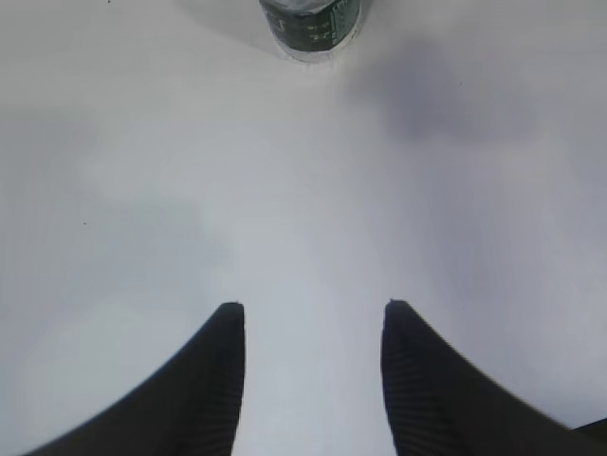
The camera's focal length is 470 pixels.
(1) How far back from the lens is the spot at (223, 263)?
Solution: 0.324 m
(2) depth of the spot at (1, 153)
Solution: 0.351 m
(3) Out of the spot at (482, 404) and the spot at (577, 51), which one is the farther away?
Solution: The spot at (577, 51)
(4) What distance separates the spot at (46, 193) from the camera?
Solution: 0.344 m
